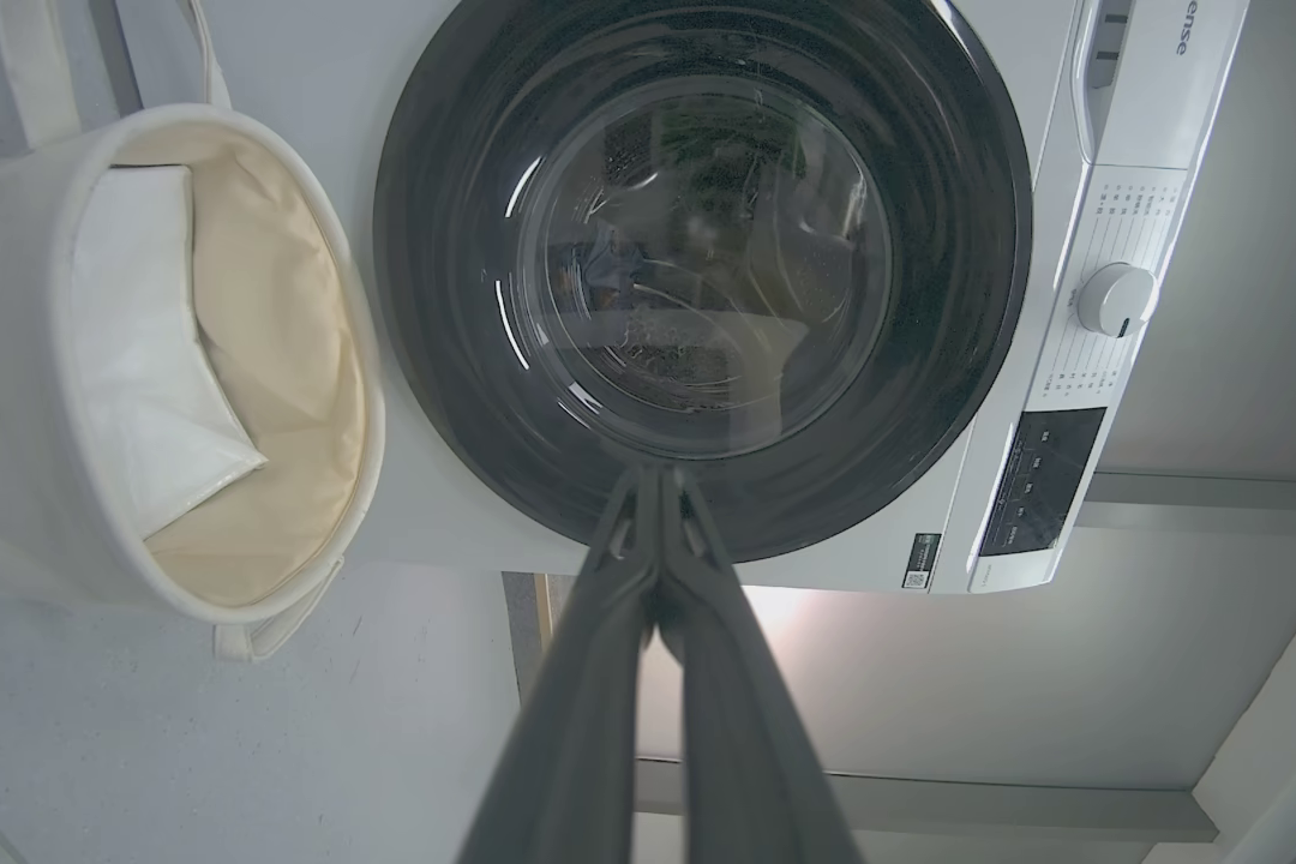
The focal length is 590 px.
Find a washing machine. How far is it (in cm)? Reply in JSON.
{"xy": [775, 226], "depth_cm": 47.8}
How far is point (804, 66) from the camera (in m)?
0.394
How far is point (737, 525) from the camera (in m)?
0.523
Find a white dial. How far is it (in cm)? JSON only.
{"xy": [1116, 301], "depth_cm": 41.9}
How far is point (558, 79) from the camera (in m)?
0.402
